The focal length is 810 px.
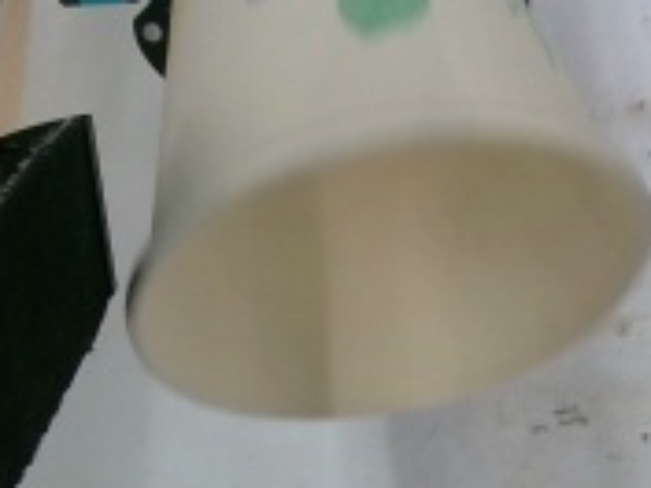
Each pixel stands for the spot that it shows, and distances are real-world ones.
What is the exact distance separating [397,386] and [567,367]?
0.126 metres

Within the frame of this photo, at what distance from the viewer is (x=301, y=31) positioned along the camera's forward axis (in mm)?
98

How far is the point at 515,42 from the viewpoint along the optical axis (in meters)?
0.099

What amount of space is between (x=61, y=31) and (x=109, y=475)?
0.516ft

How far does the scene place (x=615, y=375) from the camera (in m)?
0.229

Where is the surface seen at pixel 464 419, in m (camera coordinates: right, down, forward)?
(0.039, 0.049, 0.227)

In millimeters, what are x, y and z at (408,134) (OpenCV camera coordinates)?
(9, -12, 87)

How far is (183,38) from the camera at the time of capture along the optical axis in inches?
4.55

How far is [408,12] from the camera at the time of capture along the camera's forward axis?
97 mm

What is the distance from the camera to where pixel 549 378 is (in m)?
0.230

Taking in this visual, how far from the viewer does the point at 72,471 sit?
0.229m

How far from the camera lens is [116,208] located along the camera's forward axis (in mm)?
261

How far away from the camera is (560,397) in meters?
0.228

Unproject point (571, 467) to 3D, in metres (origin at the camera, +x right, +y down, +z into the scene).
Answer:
(0.068, 0.061, 0.220)

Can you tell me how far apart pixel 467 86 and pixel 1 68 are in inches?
9.43
